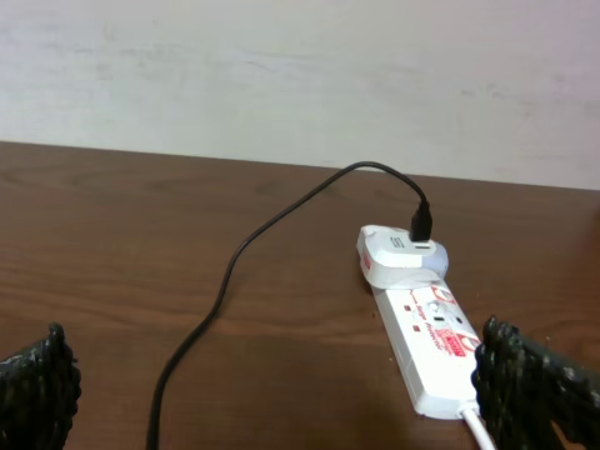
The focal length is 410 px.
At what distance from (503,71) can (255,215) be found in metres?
0.403

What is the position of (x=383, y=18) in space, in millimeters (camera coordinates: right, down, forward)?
(108, -270, 535)

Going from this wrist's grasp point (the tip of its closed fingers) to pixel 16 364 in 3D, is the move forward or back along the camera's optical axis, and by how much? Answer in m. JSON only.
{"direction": "back", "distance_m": 0.020}

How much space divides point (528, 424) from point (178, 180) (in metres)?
0.525

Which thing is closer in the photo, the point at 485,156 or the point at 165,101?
the point at 165,101

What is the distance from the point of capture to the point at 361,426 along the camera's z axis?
27.2cm

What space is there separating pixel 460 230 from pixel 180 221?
0.340 m

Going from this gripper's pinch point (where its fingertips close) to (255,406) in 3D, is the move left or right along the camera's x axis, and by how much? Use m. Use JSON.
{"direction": "left", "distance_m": 0.023}

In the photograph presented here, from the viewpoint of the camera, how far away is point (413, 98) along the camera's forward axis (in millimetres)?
592

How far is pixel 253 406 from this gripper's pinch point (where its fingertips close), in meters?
0.202

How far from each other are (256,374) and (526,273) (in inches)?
12.64

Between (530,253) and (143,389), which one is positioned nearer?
(143,389)

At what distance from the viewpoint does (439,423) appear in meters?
0.283

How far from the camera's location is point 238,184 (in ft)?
1.827

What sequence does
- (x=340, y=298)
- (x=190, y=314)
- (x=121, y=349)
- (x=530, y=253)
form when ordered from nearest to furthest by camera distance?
(x=121, y=349)
(x=190, y=314)
(x=340, y=298)
(x=530, y=253)

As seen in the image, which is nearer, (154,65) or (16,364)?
(16,364)

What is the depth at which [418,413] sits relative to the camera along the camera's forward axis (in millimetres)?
287

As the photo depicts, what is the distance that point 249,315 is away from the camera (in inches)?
13.65

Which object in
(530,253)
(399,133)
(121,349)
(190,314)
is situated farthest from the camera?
(399,133)

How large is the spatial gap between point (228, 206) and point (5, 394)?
43.9 cm

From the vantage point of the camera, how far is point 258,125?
59.4 cm

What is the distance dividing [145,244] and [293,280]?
6.31 inches

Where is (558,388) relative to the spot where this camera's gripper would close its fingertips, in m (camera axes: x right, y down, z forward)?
(0.052, -0.006, -0.021)

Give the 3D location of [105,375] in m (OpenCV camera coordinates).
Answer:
(-0.138, 0.107, 0.277)

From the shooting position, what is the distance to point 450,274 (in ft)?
1.424

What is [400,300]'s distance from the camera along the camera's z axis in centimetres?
34.7

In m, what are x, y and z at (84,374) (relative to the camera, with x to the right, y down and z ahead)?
(-0.153, 0.106, 0.276)
